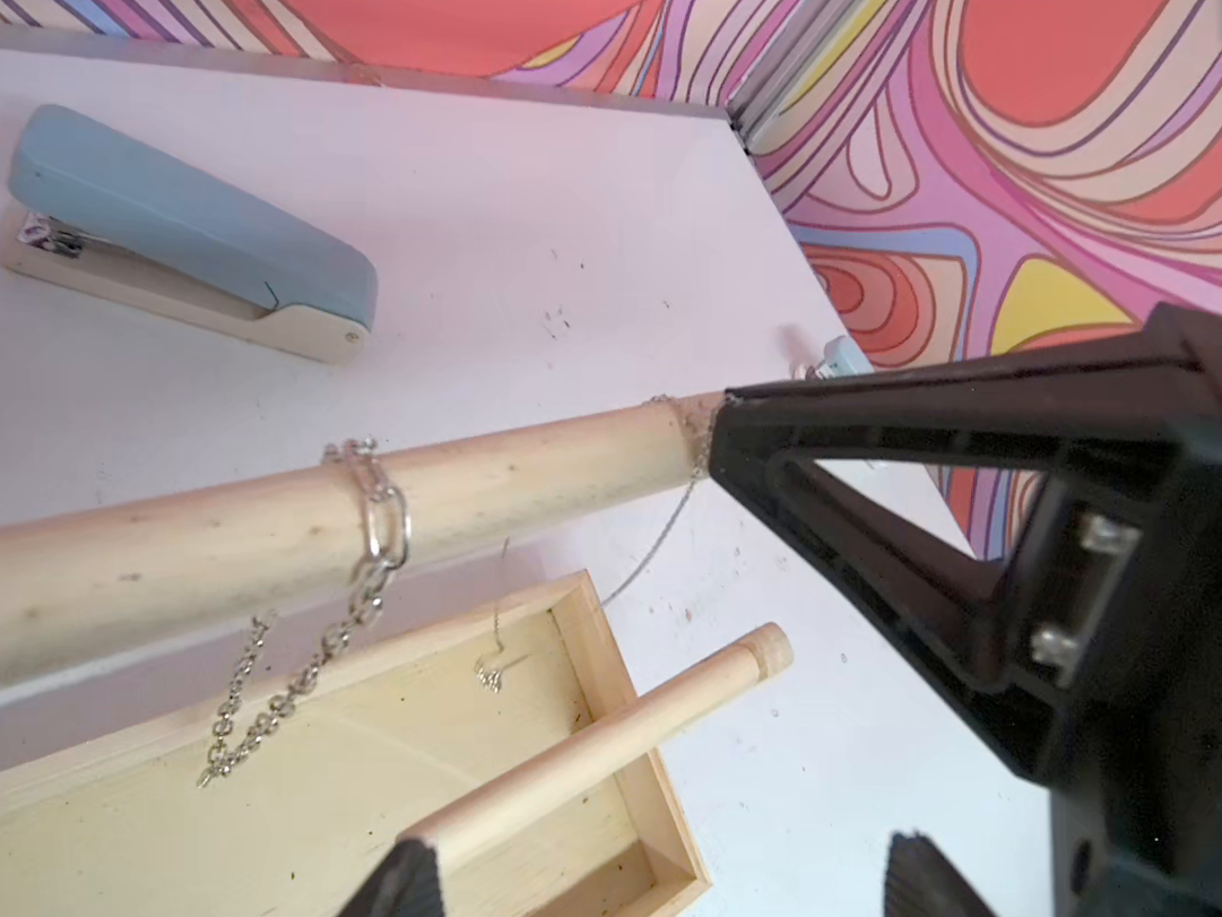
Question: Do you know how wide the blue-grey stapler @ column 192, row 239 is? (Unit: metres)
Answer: Maybe 0.07 m.

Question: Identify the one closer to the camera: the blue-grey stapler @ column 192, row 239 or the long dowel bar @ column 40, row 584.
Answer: That would be the long dowel bar.

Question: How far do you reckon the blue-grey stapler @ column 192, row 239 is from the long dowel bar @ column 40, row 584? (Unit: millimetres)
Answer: Around 292 mm.

